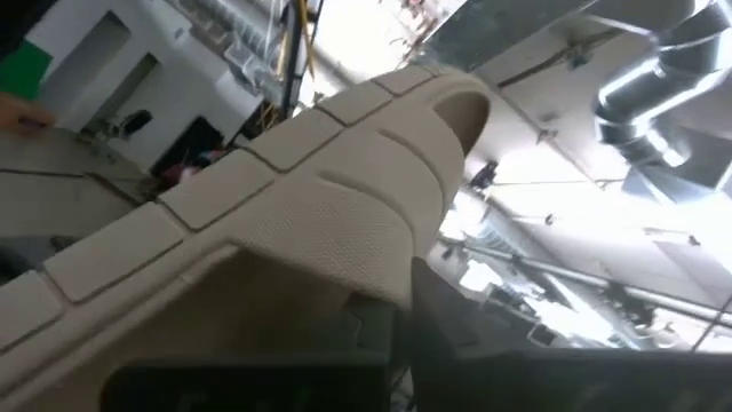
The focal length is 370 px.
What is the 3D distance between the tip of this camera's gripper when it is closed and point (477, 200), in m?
4.783

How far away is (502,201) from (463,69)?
2549 mm

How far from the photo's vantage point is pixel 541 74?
2.551m

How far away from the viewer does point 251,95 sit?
543.3 centimetres

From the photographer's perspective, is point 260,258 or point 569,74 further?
point 569,74

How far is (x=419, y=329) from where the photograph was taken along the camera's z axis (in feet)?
0.261

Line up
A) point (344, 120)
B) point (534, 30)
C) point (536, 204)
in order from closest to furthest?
point (344, 120) → point (534, 30) → point (536, 204)

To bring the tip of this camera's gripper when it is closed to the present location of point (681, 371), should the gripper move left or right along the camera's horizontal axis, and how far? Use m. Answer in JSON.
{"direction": "right", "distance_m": 0.020}

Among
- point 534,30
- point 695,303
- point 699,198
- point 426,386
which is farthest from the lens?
point 695,303

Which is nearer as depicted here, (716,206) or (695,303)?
(716,206)

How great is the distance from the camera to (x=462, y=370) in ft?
0.188

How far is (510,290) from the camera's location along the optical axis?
15.828 ft

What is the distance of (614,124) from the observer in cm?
184.3

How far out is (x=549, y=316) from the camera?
15.054 ft

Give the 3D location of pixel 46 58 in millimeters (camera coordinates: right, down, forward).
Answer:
(-4002, -1883, 4619)

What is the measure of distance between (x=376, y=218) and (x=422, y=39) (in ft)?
9.137

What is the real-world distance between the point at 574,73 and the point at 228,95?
472.5cm

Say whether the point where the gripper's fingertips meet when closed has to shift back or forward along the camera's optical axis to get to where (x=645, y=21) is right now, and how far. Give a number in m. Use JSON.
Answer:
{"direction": "forward", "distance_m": 1.283}

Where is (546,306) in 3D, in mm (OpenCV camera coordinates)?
(2310, 1238, 4649)

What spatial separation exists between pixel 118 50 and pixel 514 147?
17.850 ft

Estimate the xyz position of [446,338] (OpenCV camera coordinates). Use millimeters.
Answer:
(14, 22, 64)

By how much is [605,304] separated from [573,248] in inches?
30.76

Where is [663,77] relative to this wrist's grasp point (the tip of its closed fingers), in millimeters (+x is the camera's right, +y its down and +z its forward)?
(1241, -563, 1413)

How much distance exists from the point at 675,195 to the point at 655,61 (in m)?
0.862

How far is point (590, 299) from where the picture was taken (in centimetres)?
436.1

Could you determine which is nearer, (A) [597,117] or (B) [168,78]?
(A) [597,117]

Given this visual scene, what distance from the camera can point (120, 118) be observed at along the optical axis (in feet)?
18.018
